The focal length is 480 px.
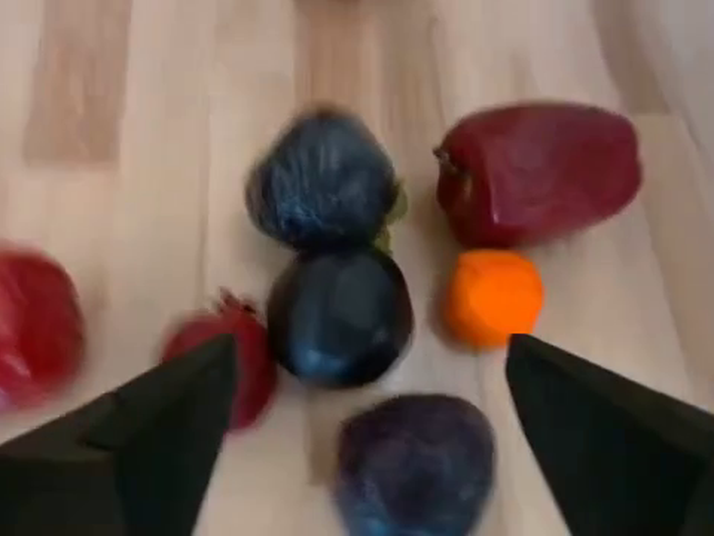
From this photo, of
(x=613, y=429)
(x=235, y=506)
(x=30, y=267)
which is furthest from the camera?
(x=235, y=506)

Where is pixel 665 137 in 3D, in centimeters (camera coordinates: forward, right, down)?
(26.9, 16.5, -7.0)

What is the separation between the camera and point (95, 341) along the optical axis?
0.197 metres

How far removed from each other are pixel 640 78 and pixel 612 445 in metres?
0.271

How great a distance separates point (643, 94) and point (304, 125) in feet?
0.670

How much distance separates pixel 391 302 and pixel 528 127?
0.090m

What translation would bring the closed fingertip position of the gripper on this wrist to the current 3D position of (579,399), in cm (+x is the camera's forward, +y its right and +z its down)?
(-2.6, 3.3, 0.3)

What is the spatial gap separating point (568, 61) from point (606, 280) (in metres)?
0.126

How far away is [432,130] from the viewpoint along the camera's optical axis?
0.251 m

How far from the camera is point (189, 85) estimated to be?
240 mm

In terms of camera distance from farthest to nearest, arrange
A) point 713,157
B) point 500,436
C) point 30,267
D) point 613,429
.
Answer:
point 713,157 → point 500,436 → point 30,267 → point 613,429

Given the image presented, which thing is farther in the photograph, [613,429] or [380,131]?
[380,131]

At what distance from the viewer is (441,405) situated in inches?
6.68

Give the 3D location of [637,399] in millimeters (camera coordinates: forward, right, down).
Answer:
(76, 43, 20)

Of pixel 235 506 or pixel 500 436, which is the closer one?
pixel 235 506

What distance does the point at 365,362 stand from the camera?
0.548 ft

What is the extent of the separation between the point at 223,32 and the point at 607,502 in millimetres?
262

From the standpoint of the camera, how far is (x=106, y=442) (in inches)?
2.29

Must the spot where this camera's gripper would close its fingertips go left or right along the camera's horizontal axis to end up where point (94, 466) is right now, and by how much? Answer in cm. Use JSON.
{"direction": "left", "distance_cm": 3.4}

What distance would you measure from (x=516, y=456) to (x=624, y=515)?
143 mm

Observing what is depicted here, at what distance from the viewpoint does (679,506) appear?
64 millimetres

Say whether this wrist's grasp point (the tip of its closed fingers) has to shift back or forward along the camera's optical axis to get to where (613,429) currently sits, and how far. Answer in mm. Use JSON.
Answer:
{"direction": "back", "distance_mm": 34}

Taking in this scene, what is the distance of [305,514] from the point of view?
0.619 ft

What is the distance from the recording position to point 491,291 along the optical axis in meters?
0.196

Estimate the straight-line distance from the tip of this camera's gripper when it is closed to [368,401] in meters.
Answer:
0.103

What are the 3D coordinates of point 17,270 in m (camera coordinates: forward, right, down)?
(0.157, -0.116, 0.001)
